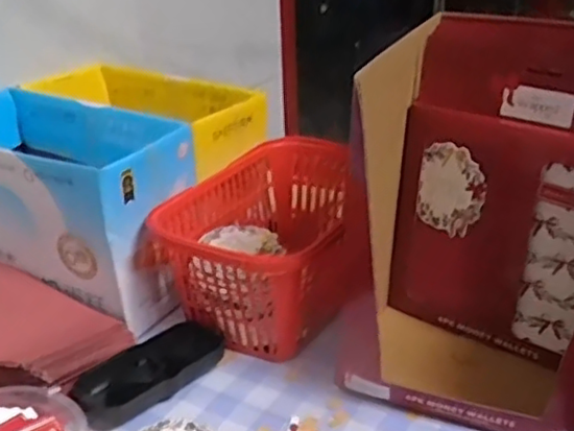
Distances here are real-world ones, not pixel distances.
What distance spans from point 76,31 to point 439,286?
495mm

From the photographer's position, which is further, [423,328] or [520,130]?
[423,328]

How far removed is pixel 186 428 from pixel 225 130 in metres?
0.276

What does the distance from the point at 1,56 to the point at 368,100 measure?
36.6 centimetres

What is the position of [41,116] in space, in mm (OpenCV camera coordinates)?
(-235, -94, 688)

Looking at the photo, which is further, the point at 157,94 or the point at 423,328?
the point at 157,94

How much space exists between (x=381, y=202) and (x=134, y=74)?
33.0cm

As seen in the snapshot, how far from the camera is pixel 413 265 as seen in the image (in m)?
0.588

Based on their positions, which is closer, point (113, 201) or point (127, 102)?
point (113, 201)

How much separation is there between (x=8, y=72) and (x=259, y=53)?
0.614 meters

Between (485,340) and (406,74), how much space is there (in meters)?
0.228

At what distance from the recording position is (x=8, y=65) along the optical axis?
699mm

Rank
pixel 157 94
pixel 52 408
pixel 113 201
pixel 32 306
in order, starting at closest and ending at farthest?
pixel 52 408
pixel 113 201
pixel 32 306
pixel 157 94

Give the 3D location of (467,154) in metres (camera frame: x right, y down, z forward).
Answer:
(0.139, -0.047, 0.520)

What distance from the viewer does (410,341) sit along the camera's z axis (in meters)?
0.576

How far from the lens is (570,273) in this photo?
493 millimetres

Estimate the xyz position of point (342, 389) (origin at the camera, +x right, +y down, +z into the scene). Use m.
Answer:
(0.043, 0.135, 0.517)

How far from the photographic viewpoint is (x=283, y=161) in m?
0.691

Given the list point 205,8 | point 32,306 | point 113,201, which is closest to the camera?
point 113,201

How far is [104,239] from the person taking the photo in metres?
0.546

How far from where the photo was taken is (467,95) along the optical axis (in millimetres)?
528

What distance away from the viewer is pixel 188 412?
20.11 inches

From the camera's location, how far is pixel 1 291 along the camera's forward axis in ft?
1.972
